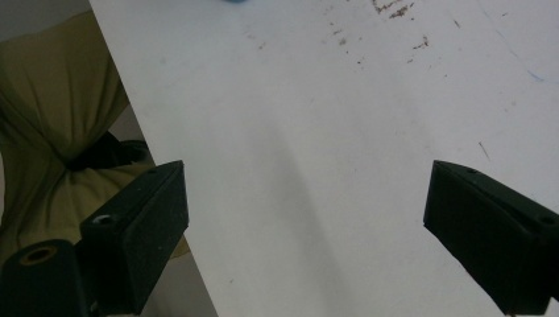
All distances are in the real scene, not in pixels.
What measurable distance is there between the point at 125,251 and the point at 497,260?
8.5 cm

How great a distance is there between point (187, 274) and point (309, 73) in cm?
68.9

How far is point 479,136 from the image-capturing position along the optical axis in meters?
0.220

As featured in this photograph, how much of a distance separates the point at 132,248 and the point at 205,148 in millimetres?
173

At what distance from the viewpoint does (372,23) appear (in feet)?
0.783

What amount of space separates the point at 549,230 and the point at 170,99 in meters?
0.242

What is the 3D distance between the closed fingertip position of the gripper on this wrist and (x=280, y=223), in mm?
115

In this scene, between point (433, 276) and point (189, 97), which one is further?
point (189, 97)

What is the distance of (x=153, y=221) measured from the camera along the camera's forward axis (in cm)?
7.3

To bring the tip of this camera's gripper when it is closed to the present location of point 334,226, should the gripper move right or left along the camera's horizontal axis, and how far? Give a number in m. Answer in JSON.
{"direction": "right", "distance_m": 0.033}

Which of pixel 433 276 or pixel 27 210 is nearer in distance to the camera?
pixel 433 276

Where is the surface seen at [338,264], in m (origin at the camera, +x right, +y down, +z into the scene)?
(0.045, 0.079, 0.213)

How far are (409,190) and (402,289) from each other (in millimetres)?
72

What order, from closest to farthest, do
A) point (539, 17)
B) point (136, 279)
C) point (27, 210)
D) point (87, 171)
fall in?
point (136, 279) < point (539, 17) < point (27, 210) < point (87, 171)

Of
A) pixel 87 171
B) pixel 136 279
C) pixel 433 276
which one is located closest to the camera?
pixel 136 279

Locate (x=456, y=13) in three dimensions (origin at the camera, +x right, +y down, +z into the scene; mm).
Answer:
(148, -121, 235)

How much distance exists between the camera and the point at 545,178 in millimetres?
213

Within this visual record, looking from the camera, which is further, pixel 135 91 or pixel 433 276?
pixel 135 91

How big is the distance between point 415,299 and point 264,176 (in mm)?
143

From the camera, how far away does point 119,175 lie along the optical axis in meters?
0.394

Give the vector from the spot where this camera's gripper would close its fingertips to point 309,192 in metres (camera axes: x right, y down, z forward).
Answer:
(0.015, 0.017, 0.109)

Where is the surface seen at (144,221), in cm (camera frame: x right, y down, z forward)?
(-3.2, 1.5, 6.9)

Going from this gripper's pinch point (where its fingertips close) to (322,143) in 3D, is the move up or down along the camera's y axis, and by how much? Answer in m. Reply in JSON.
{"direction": "up", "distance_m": 0.021}

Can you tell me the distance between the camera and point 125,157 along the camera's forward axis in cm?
50.5

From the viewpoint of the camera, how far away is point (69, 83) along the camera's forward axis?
0.400m

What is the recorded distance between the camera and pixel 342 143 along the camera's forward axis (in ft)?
0.740

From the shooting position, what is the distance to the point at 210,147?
0.760 feet
